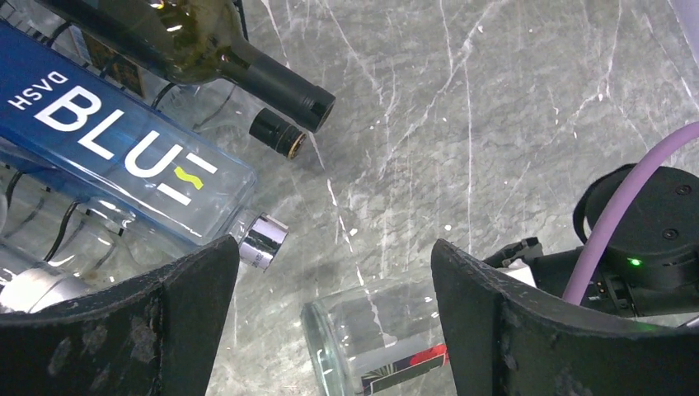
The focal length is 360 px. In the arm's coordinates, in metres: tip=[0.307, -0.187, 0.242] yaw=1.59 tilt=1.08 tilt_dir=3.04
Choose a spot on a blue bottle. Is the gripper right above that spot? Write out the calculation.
Blue bottle: at (98, 146)
Going straight down, the gripper lands at: (294, 256)
Offset right in the image ≈ -0.120 m
Offset up in the image ≈ 0.052 m
Image right, in the arm's axes = (cos(yaw), sin(yaw)) = (cos(1.59), sin(1.59)) = (-0.019, 1.000)
Image up, in the arm's axes = (-sin(yaw), cos(yaw)) = (-1.000, -0.019)
Move = offset right * image right + offset up * image up = -0.120 * (-0.019, 1.000) + 0.052 * (-1.000, -0.019) = (-0.050, -0.121) m
Target = tip + move = (0.307, -0.187) + (-0.050, -0.121) = (0.257, -0.308) m
Distance to move = sqrt((-0.050)^2 + (-0.121)^2) = 0.131 m
Lined up (within 0.02 m)? 0.131 >= 0.02, so no
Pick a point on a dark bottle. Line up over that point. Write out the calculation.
Dark bottle: at (178, 36)
Going straight down, the gripper lands at: (294, 256)
Offset right in the image ≈ -0.089 m
Offset up in the image ≈ 0.129 m
Image right, in the arm's axes = (cos(yaw), sin(yaw)) = (cos(1.59), sin(1.59)) = (-0.019, 1.000)
Image up, in the arm's axes = (-sin(yaw), cos(yaw)) = (-1.000, -0.019)
Move = offset right * image right + offset up * image up = -0.089 * (-0.019, 1.000) + 0.129 * (-1.000, -0.019) = (-0.127, -0.091) m
Target = tip + move = (0.307, -0.187) + (-0.127, -0.091) = (0.180, -0.278) m
Distance to move = sqrt((-0.127)^2 + (-0.091)^2) = 0.156 m
Lined up before moving (within 0.02 m)? 0.156 >= 0.02, so no
